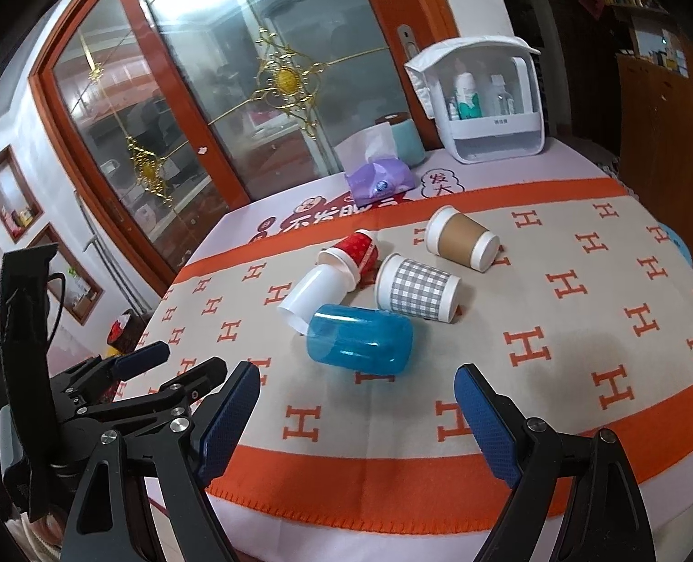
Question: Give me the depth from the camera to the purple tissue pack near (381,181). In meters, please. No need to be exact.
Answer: approximately 0.57 meters

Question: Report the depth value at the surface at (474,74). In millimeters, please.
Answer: approximately 452 millimeters

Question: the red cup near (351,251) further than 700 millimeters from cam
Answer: no

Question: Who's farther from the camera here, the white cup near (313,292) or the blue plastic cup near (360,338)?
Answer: the white cup

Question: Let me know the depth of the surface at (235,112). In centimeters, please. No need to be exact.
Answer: approximately 73 centimeters

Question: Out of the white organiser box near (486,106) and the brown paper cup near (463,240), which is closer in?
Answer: the brown paper cup

